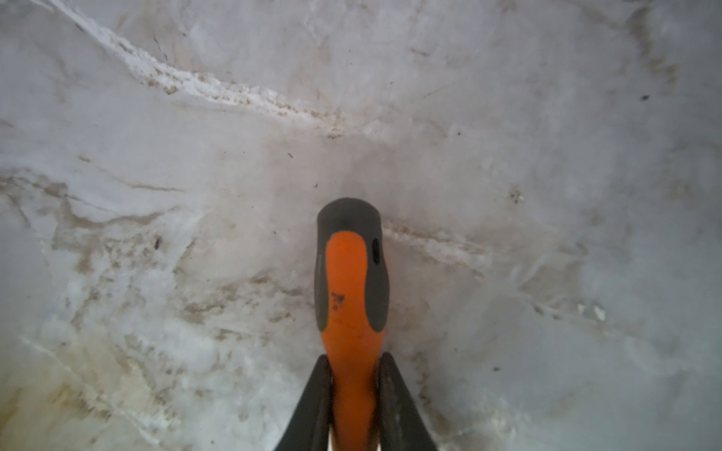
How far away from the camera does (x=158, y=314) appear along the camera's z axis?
0.372 feet

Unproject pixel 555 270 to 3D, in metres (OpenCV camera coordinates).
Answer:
(0.072, 0.016, 0.091)

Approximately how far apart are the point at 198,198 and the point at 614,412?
0.18m

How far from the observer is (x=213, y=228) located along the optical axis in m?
0.11

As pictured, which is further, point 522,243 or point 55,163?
point 55,163

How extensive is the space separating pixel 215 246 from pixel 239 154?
0.129ft

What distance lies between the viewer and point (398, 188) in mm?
101

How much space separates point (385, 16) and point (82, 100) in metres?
0.15

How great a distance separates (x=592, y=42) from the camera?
93 mm

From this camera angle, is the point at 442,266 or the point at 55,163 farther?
the point at 55,163

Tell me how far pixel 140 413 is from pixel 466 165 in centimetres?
17.1

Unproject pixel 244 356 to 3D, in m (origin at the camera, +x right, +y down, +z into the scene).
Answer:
(-0.047, 0.052, 0.107)

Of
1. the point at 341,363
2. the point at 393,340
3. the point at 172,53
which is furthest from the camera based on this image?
the point at 172,53

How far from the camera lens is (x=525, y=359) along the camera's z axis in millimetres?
91

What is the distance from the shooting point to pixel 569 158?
9.3cm

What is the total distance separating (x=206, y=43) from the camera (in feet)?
0.38

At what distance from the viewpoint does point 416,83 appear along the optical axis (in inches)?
4.01

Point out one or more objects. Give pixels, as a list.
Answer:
- screwdriver (351,281)
